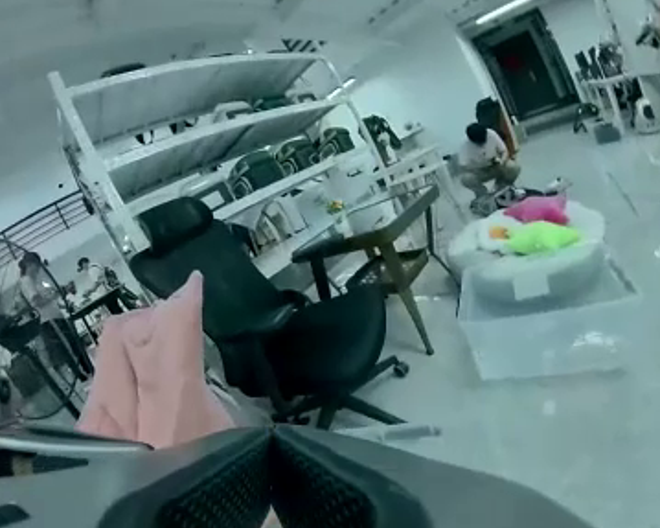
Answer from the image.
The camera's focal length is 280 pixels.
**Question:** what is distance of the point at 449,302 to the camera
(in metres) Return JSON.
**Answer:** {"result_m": 1.57}

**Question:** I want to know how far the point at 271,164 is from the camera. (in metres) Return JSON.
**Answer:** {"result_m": 1.66}

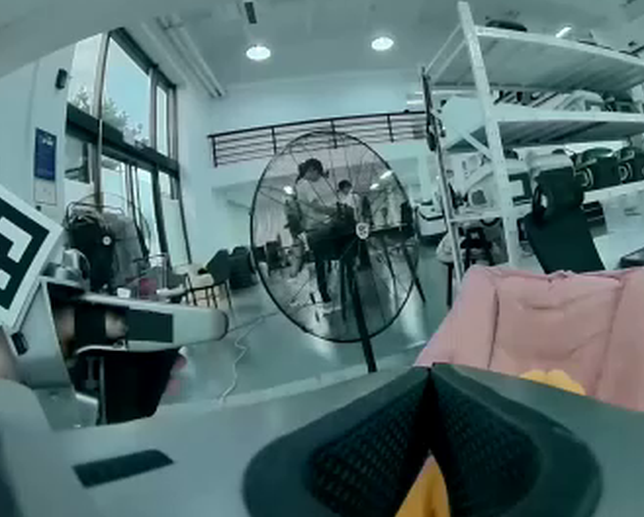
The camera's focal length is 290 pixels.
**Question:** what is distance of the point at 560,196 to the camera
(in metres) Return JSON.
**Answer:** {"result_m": 0.78}

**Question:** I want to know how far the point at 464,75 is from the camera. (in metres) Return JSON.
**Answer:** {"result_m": 1.33}

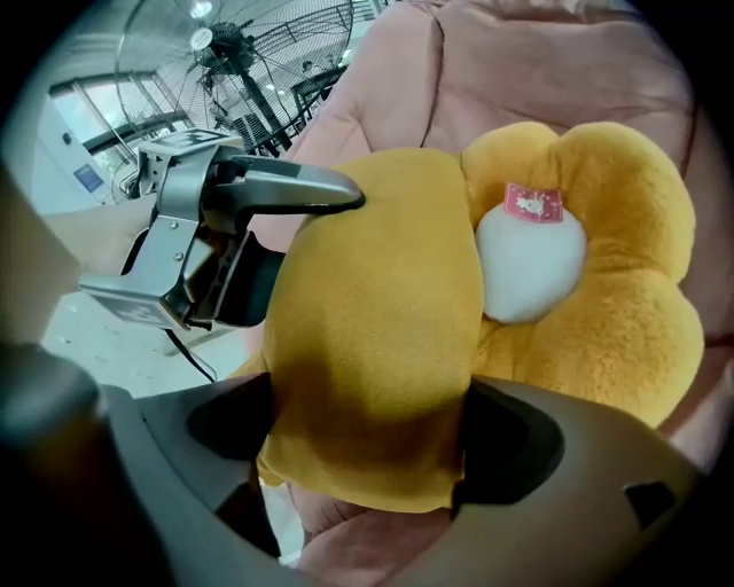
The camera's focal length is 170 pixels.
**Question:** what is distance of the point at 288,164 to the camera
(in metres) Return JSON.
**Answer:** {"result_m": 0.08}

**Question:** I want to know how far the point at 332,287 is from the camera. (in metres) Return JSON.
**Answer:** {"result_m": 0.08}

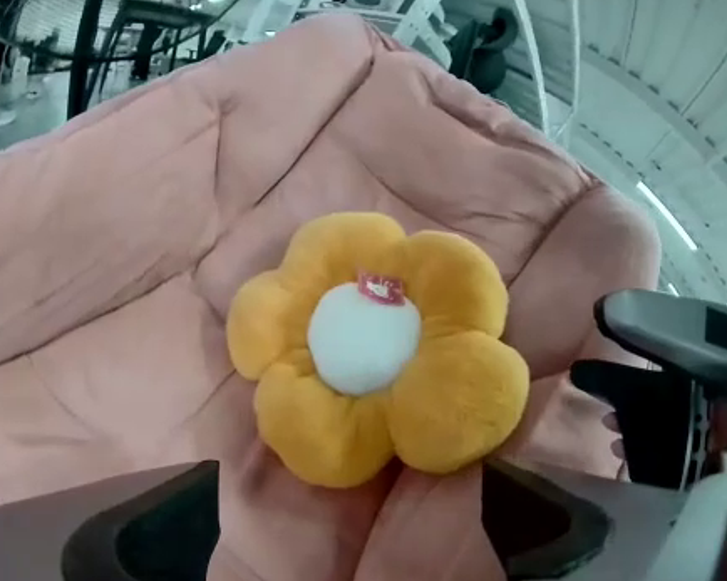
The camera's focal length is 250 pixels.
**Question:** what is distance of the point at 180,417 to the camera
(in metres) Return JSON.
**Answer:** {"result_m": 0.20}

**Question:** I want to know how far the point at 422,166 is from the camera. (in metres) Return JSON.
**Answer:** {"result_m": 0.33}

